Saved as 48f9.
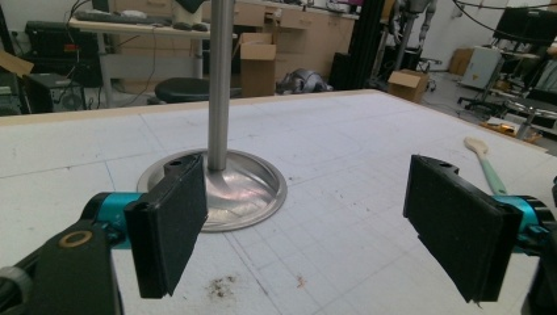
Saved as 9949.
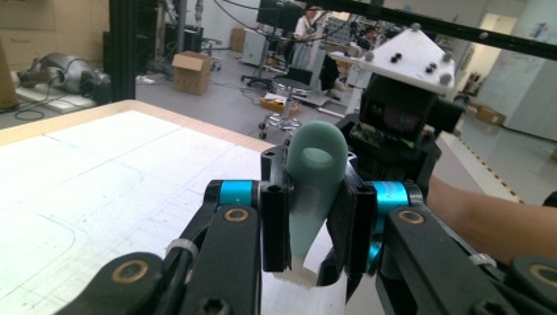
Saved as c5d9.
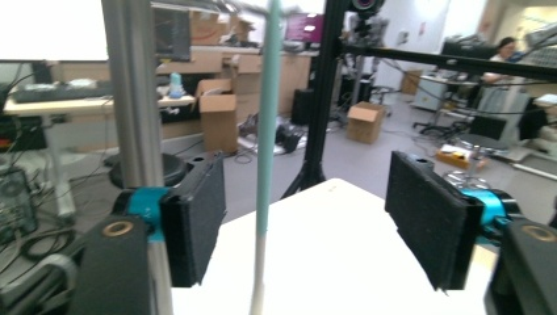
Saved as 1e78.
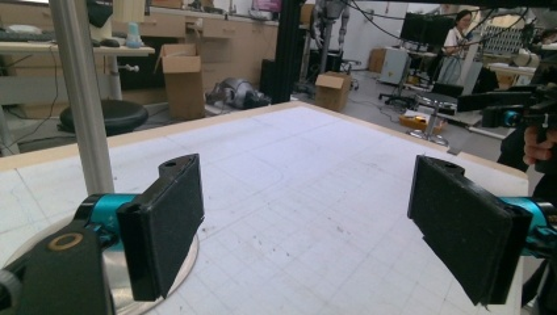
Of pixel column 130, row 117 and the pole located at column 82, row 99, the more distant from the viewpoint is pixel column 130, row 117.
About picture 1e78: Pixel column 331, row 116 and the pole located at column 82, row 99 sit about 60.1cm from each other.
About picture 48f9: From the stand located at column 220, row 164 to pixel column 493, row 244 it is 24.7cm.
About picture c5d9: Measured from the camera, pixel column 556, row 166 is 283.4cm away.
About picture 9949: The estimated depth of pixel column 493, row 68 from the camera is 460.5cm.
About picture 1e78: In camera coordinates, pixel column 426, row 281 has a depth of 26.0cm.
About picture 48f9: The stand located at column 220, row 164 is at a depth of 28.6cm.
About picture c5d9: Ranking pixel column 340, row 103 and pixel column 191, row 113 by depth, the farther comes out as pixel column 340, row 103.
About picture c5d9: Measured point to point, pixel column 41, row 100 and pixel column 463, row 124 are 417.1cm apart.
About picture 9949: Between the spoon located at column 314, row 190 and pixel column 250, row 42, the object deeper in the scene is pixel column 250, row 42.
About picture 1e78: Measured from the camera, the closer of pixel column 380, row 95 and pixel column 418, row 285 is pixel column 418, row 285.
